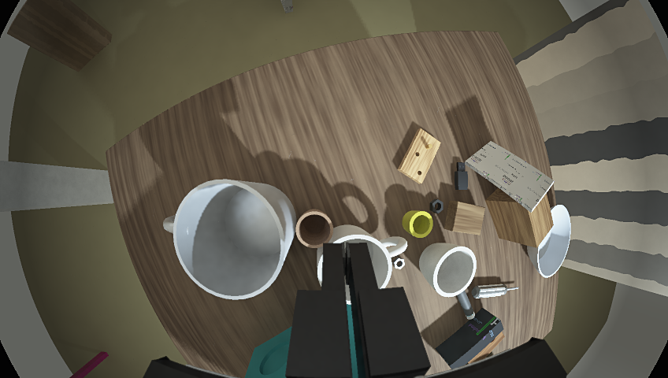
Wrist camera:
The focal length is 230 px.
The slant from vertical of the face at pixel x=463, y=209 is 90 degrees.
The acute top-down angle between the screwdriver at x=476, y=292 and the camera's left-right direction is 10 degrees.
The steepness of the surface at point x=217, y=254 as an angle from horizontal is 90 degrees.
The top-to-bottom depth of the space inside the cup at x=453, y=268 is 49 mm.
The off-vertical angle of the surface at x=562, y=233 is 26 degrees.
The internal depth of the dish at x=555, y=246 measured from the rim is 39 mm.
